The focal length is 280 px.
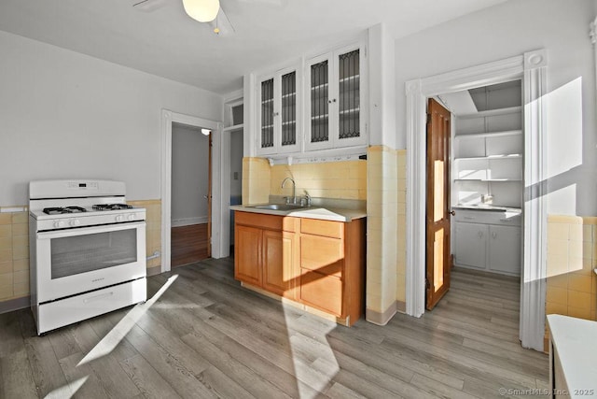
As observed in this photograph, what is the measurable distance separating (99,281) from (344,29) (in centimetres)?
323

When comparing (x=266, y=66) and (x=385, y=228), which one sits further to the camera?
(x=266, y=66)

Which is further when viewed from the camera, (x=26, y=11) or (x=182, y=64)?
(x=182, y=64)

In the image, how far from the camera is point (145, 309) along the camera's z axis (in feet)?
8.82

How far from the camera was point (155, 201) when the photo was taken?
3727mm

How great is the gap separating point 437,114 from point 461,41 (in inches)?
26.3

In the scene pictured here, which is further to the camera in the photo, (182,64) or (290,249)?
(182,64)

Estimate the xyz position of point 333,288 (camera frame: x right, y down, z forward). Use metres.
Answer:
(0.31, 0.78, 2.43)

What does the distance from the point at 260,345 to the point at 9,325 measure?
2237 mm

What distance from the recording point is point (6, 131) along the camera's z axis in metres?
2.64

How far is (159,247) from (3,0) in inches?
109

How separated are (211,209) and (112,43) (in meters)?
2.49

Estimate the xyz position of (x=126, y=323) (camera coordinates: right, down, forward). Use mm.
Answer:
(-1514, 1091, 2420)

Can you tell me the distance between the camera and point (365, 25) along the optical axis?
8.21 ft

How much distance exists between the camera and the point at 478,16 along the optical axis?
2273mm

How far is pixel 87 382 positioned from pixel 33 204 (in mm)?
1885

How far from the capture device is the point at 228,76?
12.1 ft

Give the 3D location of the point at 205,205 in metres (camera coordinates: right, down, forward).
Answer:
(-2.49, 0.15, 7.38)

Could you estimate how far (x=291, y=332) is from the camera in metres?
2.31

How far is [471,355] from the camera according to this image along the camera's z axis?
2002 millimetres

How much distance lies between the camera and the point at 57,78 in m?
2.94
